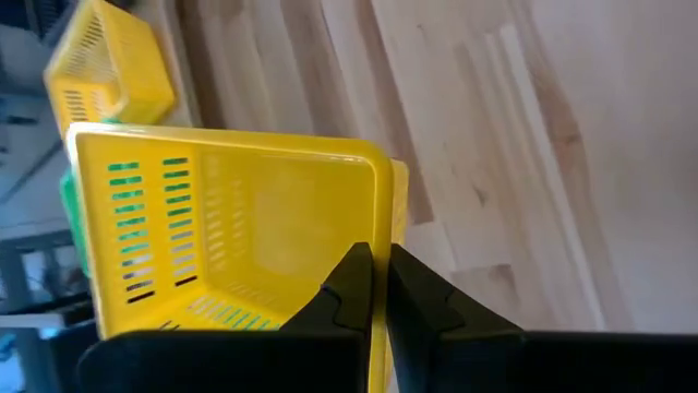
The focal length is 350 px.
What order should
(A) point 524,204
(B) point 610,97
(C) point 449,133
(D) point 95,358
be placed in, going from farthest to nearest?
(C) point 449,133 → (A) point 524,204 → (B) point 610,97 → (D) point 95,358

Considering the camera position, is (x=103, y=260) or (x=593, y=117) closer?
(x=103, y=260)

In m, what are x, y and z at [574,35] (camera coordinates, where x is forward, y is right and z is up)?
(0.205, 0.130, 0.096)

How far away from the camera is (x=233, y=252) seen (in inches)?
7.04

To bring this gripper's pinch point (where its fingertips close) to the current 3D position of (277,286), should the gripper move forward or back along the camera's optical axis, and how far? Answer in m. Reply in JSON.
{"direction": "forward", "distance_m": 0.063}

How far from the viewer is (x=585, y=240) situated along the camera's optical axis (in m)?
0.215

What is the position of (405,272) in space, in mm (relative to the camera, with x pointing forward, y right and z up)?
(84, 13, -17)

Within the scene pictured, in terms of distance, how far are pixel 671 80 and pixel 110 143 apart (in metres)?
0.273

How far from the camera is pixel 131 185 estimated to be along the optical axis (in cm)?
15.2

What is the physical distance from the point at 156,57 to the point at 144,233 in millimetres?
274

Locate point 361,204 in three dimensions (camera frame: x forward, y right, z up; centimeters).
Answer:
(14.5, 0.4, -0.2)

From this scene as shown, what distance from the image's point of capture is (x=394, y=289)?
0.285 feet

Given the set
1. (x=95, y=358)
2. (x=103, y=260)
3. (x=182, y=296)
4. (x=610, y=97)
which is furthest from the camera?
(x=610, y=97)

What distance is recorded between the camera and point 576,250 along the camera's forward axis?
8.59 inches

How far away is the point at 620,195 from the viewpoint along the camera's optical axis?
202mm

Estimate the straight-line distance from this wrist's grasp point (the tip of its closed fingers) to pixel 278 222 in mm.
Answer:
72

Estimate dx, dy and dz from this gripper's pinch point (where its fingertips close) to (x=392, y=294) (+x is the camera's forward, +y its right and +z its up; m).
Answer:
(-0.020, 0.000, -0.005)

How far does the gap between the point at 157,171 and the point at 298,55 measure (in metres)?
0.205

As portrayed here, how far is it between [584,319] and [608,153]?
0.340 ft

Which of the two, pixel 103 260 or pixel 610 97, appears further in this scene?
pixel 610 97

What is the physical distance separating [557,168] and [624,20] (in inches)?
3.39

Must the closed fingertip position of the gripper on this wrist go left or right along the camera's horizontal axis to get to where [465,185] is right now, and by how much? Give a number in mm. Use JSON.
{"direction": "right", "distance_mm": 71}

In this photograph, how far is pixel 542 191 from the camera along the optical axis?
0.737ft

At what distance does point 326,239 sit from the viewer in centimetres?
15.6

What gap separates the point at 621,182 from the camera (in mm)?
201

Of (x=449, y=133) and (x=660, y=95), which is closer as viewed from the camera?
(x=660, y=95)

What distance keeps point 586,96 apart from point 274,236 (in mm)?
194
